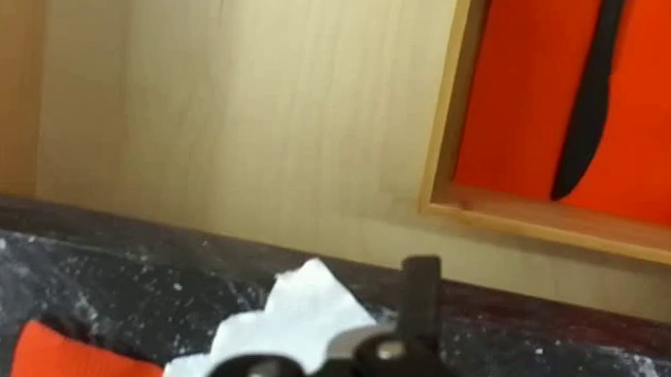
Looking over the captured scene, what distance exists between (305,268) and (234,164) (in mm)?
168

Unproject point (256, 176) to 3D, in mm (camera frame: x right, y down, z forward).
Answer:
(-40, -6, 422)

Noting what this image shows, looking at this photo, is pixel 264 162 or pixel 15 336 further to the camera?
pixel 264 162

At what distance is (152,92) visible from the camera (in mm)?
419

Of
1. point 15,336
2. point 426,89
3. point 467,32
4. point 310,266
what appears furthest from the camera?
point 426,89

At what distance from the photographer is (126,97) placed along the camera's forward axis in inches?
16.60

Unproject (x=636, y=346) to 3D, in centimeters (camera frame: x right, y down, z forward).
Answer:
(10.6, 5.6, 25.9)

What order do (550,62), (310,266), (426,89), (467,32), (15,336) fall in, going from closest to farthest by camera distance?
(310,266) < (15,336) < (467,32) < (550,62) < (426,89)

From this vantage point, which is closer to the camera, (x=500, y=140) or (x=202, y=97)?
(x=500, y=140)

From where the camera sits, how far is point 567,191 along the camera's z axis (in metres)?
0.382

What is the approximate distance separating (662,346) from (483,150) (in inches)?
5.90

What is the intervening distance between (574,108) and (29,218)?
242mm

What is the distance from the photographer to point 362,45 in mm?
396

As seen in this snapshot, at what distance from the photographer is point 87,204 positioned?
1.440ft

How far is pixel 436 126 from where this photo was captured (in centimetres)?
34.7

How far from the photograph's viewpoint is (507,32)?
36.7 cm

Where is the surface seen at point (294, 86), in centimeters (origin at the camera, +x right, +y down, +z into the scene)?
(-2.0, -5.2, 40.7)

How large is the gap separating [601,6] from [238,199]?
211mm

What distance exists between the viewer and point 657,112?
0.365 m

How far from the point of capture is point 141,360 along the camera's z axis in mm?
282

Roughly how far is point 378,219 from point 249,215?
6.9cm

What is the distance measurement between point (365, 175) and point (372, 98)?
4.1cm

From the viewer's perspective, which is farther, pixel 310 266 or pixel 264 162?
pixel 264 162
